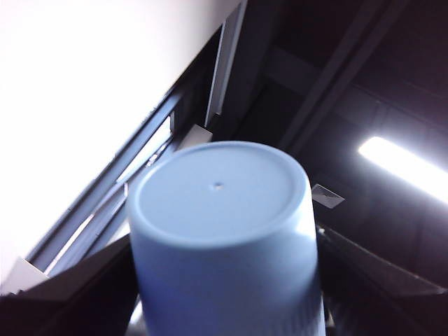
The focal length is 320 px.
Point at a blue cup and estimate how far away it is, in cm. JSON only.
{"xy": [221, 238], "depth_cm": 8.1}
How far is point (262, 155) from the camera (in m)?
0.11
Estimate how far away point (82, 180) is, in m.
1.31
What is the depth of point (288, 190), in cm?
9.4
